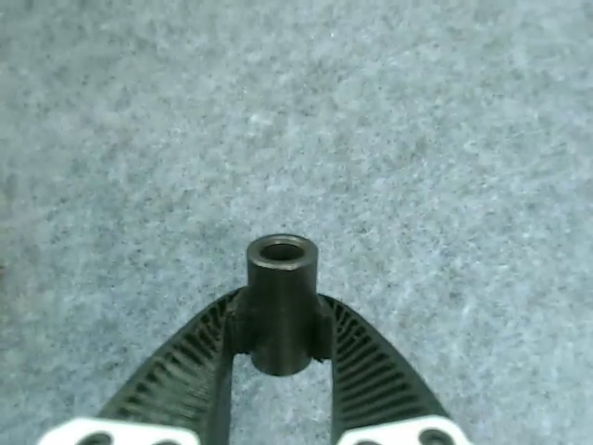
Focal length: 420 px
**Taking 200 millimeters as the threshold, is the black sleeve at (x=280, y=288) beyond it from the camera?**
No

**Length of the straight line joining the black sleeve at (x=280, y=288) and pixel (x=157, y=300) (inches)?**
3.2 inches

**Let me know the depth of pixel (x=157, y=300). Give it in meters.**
0.166 meters

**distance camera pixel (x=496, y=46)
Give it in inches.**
6.4 inches

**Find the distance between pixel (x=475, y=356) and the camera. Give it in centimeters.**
14.5 centimeters

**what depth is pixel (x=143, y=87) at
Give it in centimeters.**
18.2 centimeters

